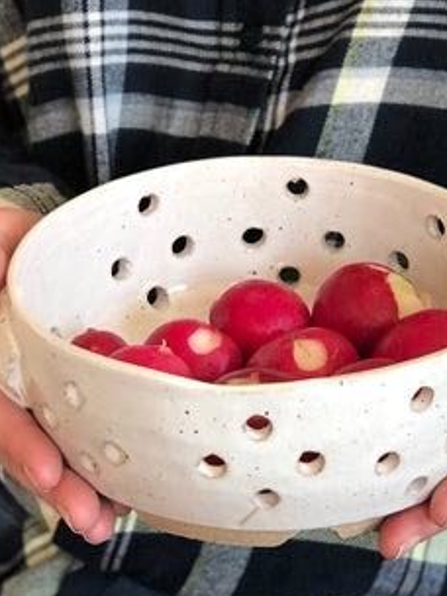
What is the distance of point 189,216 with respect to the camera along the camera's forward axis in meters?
0.65

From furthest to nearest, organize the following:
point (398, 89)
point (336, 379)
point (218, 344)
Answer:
point (398, 89) → point (218, 344) → point (336, 379)

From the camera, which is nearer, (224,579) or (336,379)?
(336,379)

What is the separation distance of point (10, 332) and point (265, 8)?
273mm

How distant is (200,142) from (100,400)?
0.28 m

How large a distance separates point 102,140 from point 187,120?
5 cm

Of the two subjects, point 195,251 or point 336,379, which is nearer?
point 336,379

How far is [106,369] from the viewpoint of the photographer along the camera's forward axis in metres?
0.47

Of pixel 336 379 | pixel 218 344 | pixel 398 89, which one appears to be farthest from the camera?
pixel 398 89

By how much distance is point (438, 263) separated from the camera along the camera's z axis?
24.4 inches

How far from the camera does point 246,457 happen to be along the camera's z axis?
471mm

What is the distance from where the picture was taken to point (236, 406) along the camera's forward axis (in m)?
0.46

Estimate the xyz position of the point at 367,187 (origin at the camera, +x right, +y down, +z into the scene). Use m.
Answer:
(0.07, -0.05, 0.63)

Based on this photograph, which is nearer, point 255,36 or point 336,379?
point 336,379

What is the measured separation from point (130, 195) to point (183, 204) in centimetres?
3

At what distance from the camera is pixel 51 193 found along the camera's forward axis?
0.71m

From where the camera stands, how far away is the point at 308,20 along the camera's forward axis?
0.72 metres

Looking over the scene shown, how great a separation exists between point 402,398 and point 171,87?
0.31m

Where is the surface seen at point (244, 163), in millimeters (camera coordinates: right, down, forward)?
(10, -62, 639)

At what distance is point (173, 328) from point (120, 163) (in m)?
0.18

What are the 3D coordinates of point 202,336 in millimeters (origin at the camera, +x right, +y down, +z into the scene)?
(-9, 16, 578)

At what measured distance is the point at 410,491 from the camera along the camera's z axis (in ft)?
1.66

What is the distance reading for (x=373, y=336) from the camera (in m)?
0.58
